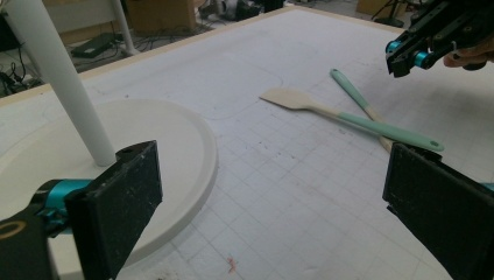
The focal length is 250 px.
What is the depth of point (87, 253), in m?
0.06
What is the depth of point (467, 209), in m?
0.06
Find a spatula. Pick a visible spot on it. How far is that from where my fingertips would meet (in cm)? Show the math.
Where the fingertips would meet: at (268, 156), depth ≈ 11.4 cm
Spatula: at (287, 97), depth ≈ 33.7 cm
Ahead = object depth - fingertip depth = 33.7 - 11.4 = 22.3 cm
Right of the fingertips ≈ 4.3 cm
Down from the fingertips ≈ -6.3 cm
Distance = √(ahead² + right² + down²) = √(22.3² + 4.3² + (-6.3)²) = 23.6 cm
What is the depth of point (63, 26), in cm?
155.3
